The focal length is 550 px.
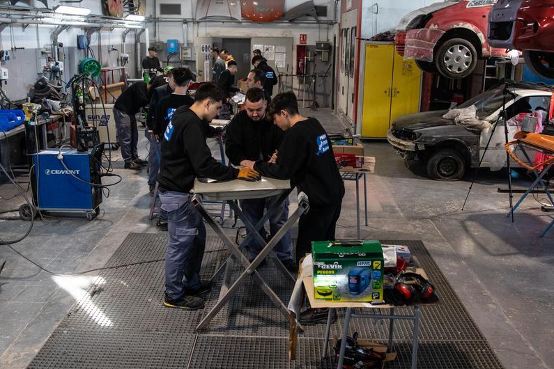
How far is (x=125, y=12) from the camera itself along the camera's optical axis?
1653 centimetres

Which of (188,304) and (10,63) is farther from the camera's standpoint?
(10,63)

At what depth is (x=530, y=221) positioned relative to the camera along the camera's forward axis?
720cm

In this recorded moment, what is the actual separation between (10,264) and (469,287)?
4.57 m

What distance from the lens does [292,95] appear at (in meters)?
4.48

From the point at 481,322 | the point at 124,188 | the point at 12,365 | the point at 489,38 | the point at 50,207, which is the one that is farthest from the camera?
the point at 124,188

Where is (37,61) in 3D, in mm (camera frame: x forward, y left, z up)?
(10366, 4548, 2342)

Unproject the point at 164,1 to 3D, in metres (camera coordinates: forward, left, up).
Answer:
(18.40, 3.80, 6.22)

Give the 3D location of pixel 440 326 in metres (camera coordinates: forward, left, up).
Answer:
(4.48, -1.32, -1.16)

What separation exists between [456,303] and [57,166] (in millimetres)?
4882

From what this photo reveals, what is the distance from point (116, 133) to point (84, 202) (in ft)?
9.92

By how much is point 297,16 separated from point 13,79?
10820mm

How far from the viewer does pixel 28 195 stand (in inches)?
313

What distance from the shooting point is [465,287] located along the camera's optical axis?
5.25 metres

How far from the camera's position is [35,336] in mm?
4271

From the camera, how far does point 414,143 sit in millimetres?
8979

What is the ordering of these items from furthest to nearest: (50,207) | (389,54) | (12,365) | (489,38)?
(389,54)
(50,207)
(489,38)
(12,365)

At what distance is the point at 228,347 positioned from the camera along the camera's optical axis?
13.6ft

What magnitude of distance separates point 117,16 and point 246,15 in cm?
451

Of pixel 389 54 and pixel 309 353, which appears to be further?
pixel 389 54

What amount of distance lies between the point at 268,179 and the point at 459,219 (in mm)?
3853

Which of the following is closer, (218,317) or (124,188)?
(218,317)

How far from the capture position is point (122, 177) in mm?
8913
